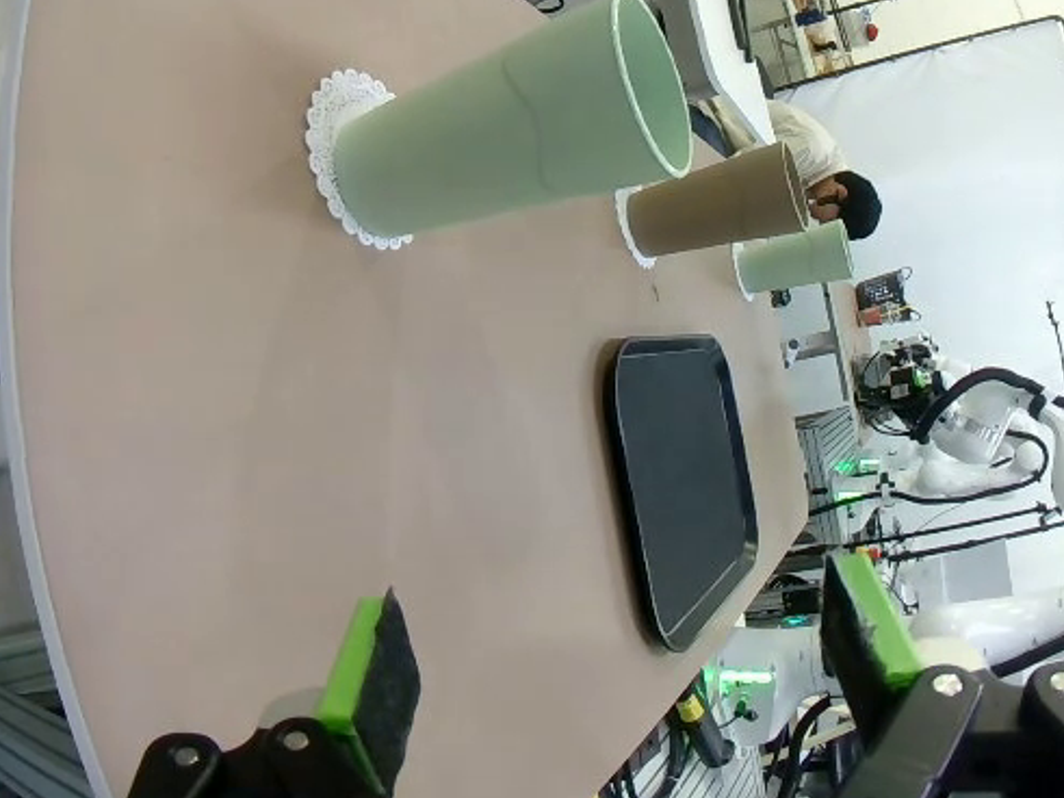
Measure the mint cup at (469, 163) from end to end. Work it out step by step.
Actual span ≈ 17.0 cm
Endpoints: (354, 215), (675, 72)
Apparent span = √((675 - 354)² + (215 - 72)²) = 351 px
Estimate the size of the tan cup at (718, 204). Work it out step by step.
Actual span ≈ 16.5 cm
Endpoints: (629, 227), (801, 184)
Apparent span = √((801 - 629)² + (227 - 184)²) = 177 px
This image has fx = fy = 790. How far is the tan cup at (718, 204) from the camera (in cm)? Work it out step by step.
Depth = focal length × actual span / apparent span = 790 × 16.5 / 177 = 73.6 cm
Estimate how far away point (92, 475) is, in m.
0.212
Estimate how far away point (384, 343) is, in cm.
37.7
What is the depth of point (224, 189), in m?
0.294
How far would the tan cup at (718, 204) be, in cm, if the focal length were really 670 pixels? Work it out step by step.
Depth = focal length × actual span / apparent span = 670 × 16.5 / 177 = 62.5 cm
